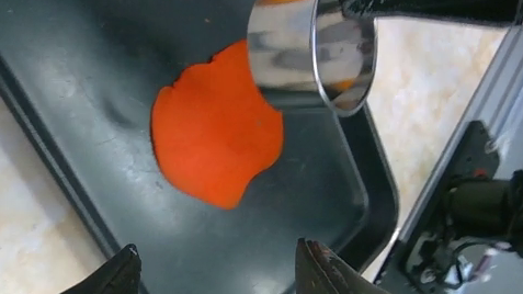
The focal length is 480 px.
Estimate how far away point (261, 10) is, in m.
0.222
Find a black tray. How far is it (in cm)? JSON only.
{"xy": [89, 10], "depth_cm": 27.5}
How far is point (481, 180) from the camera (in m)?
0.465
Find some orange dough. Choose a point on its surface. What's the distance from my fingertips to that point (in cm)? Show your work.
Where the fingertips would meet: pixel (224, 253), depth ≈ 14.9 cm
Orange dough: pixel (215, 120), depth ≈ 32.6 cm
Ahead = object depth − fingertip depth = 32.6 − 14.9 = 17.7 cm
Right of the fingertips ≈ -0.7 cm
Down from the fingertips ≈ -6.9 cm
Straight-line distance = √(ahead² + right² + down²) = √(17.7² + (-0.7)² + (-6.9)²) = 19.0 cm
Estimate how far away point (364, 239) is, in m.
0.417
